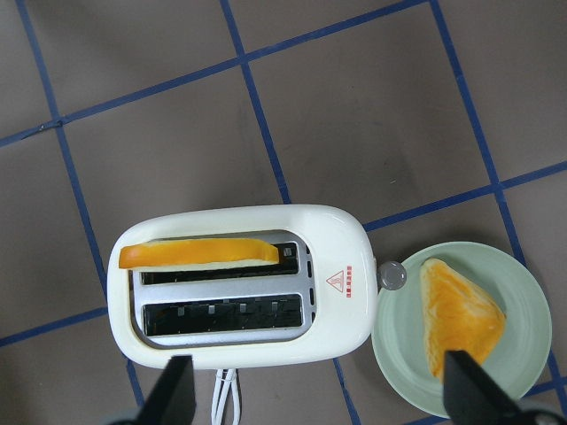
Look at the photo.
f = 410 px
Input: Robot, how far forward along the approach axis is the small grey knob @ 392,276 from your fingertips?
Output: About 18 centimetres
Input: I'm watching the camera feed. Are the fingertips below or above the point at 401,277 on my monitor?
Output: Below
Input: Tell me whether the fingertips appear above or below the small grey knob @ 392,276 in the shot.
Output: Below
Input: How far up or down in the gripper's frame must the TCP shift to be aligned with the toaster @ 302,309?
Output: 4 centimetres down
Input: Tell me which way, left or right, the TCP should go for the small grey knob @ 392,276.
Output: Right
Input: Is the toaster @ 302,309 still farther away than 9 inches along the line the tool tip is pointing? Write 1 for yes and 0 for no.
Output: 0
